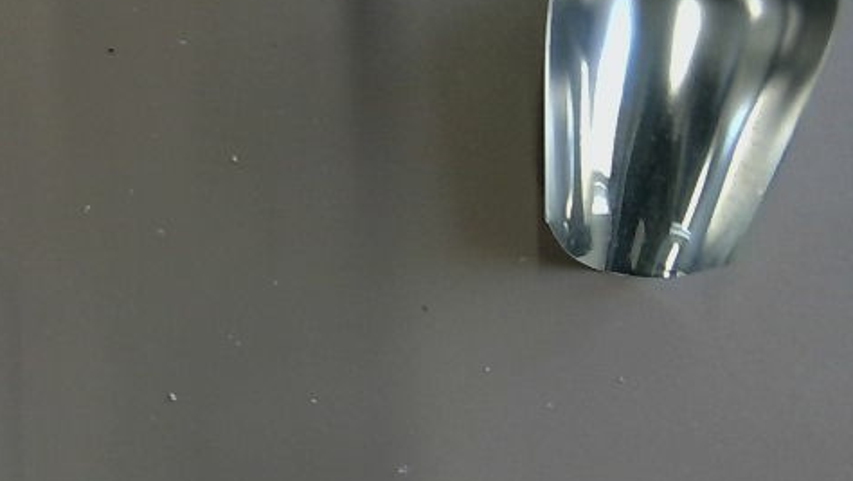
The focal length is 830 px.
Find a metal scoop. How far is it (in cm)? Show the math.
Pixel: (686, 116)
Edges: (549, 10), (831, 36)
Size in the image = sqrt((831 - 549)**2 + (36 - 10)**2) = 283 px
Real size ~ 9.8 cm
Depth = focal length * real size / size in the image = 830 * 9.8 / 283 = 28.7 cm
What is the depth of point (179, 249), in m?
0.34
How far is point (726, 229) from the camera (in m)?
0.30
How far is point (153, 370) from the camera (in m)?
0.34
